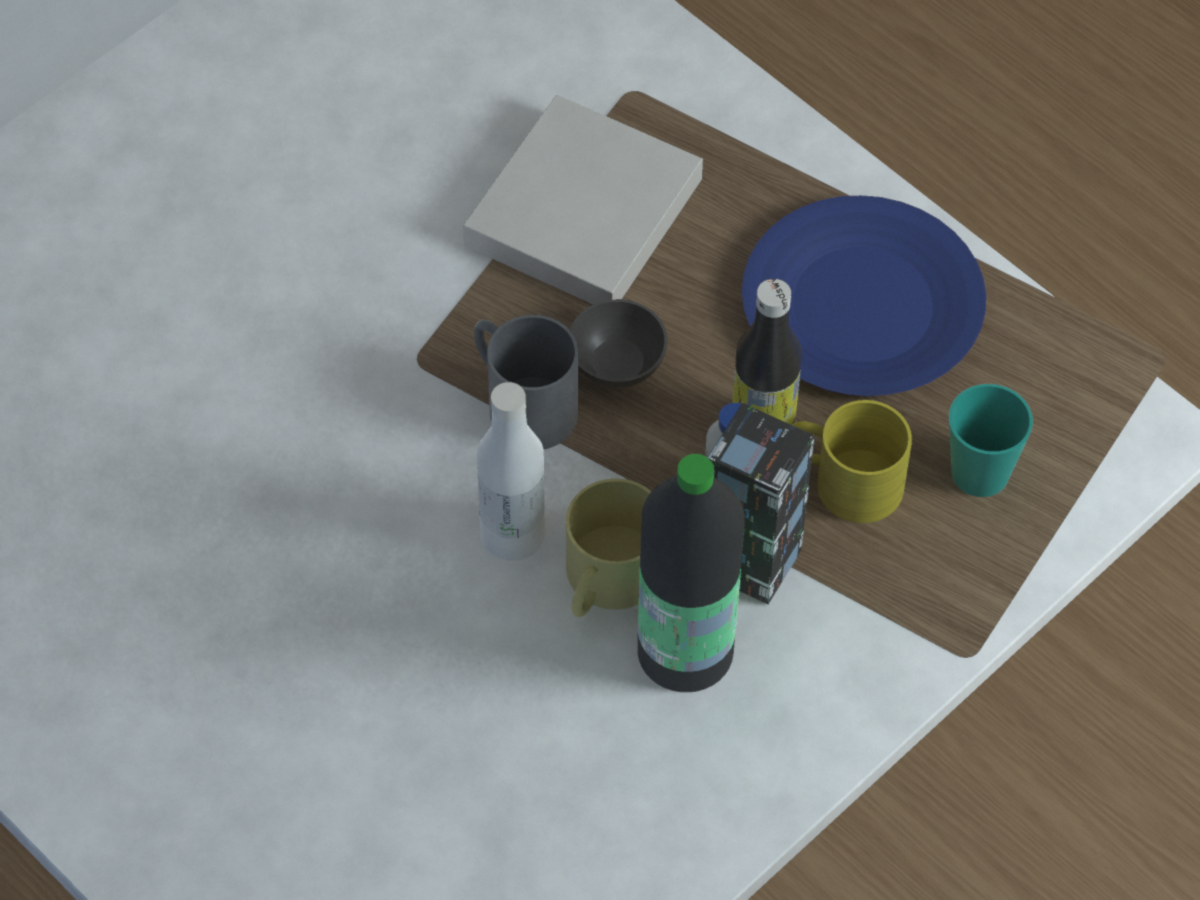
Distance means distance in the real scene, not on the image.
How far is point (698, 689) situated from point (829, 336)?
40.6cm

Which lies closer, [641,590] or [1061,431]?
[641,590]

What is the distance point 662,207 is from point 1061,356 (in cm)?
41.3

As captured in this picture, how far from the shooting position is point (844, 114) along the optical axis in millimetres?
4507

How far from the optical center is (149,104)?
10.982 feet

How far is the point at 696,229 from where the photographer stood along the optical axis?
326.7cm

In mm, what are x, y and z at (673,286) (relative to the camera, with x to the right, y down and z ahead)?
(72, -159, 3230)

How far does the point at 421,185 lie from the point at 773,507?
0.603 m

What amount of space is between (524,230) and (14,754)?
2.336 ft

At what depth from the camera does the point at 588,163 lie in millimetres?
3266

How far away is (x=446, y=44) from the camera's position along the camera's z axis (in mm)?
3391

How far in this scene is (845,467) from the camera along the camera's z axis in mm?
3019

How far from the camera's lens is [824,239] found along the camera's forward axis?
127.97 inches

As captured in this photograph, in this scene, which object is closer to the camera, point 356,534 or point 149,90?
point 356,534

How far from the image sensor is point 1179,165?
175.74 inches

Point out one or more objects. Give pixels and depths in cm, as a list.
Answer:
- mug (605, 545): 307.0 cm
- bottle (769, 356): 299.2 cm

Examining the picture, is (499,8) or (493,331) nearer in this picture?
(493,331)

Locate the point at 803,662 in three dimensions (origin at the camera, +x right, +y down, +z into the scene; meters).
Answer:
(0.185, 0.193, 3.010)
